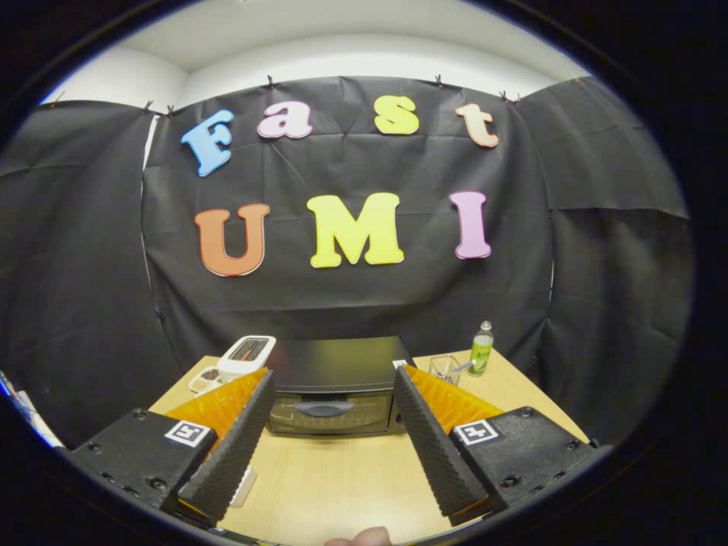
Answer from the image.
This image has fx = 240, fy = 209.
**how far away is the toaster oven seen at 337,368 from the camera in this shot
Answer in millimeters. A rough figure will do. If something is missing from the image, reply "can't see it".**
472 mm

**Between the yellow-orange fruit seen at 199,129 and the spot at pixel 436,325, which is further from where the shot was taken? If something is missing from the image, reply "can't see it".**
can't see it

